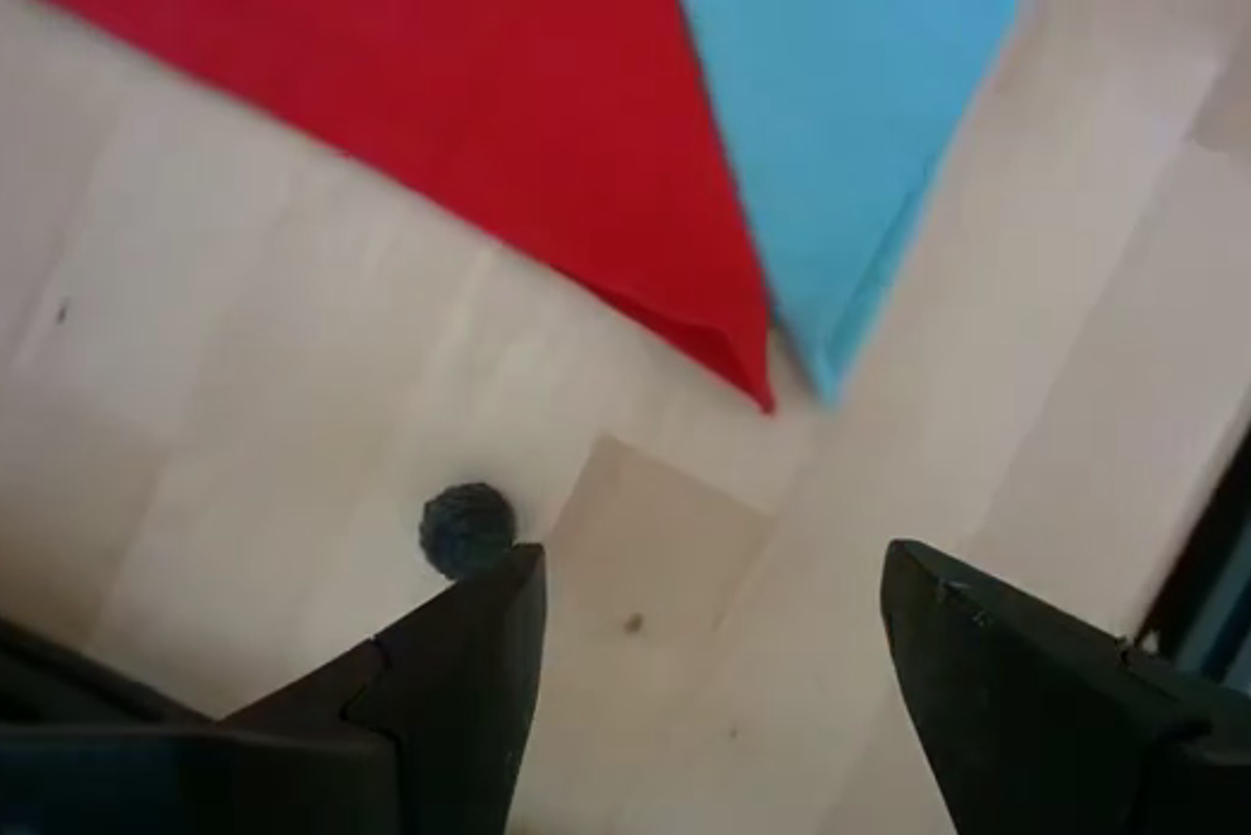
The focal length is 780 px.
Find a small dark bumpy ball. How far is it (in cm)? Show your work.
Position in the image: (470, 515)
Opposite edges: (426, 557), (508, 502)
Apparent size = sqrt((508 - 426)^2 + (557 - 502)^2) = 99 px
Real size ≈ 2.2 cm
Depth = focal length * real size / apparent size = 780 * 2.2 / 99 = 17.3 cm
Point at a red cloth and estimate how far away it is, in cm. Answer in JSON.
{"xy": [517, 104], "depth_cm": 17.9}
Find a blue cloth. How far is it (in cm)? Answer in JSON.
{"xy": [843, 75], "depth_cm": 17.9}
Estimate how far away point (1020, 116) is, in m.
0.183
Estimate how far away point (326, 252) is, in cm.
18.4
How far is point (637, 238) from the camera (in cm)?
18.0
